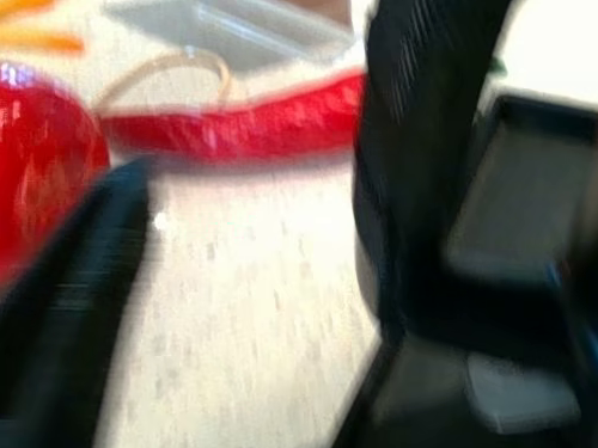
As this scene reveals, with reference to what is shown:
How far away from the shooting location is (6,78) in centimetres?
26.3

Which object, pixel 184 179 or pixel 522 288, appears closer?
pixel 522 288

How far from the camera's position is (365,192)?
0.531ft

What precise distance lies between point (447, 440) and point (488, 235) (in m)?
0.085

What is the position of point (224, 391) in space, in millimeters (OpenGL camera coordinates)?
(-24, -54, -253)

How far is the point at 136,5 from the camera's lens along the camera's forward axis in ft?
1.417

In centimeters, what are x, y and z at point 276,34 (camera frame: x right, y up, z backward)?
(-1.0, 9.6, -39.4)

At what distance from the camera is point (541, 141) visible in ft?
1.016

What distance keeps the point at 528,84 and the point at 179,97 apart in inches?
6.33

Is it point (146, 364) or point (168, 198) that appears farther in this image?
point (168, 198)

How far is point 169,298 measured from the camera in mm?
282

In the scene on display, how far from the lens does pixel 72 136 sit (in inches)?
10.33

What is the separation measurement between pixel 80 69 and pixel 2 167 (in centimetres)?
16.3

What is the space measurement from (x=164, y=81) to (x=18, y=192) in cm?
14.7

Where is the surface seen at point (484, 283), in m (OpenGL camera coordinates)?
(0.042, -0.013, -0.171)

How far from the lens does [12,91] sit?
25.7 cm

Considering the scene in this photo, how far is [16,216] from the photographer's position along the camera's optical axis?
0.808 ft

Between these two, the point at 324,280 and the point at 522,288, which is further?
the point at 324,280

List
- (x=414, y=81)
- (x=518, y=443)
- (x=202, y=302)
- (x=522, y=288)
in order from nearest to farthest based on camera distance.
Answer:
(x=414, y=81), (x=522, y=288), (x=518, y=443), (x=202, y=302)

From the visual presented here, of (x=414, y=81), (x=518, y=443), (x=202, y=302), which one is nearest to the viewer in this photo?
(x=414, y=81)

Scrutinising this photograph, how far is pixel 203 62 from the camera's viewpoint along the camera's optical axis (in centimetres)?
38.6

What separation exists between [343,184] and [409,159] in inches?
6.66

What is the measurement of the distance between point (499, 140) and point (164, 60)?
0.174m
